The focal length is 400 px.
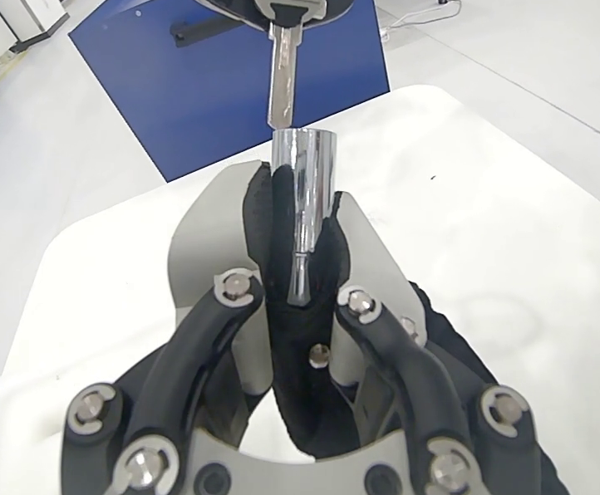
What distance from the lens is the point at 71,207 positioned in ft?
6.06

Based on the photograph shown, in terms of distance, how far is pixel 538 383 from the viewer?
0.26 meters

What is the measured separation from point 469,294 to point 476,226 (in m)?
0.08

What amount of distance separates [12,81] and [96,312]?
4.91 meters

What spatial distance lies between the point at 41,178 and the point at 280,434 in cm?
239.8

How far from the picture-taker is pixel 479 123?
1.517 feet

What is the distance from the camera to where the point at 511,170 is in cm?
39.6

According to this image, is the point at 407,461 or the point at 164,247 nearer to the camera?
the point at 407,461

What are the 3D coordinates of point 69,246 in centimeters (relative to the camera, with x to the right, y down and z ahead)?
(-31.7, -0.1, 54.6)

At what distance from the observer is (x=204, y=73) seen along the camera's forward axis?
55.2 centimetres

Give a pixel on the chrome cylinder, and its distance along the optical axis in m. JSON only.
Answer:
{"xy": [307, 190], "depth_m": 0.107}

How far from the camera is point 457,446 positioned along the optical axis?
0.06 meters

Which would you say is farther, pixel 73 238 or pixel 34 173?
pixel 34 173

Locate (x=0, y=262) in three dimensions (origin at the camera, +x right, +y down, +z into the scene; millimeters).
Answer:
(-1310, 67, 1722)

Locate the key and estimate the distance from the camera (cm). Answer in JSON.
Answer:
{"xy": [284, 80], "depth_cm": 12.1}

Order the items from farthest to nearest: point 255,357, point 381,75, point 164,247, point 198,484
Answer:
point 381,75
point 164,247
point 255,357
point 198,484

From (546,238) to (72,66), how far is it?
437.3 centimetres

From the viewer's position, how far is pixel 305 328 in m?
0.11

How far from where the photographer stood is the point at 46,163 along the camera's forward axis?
7.462 ft
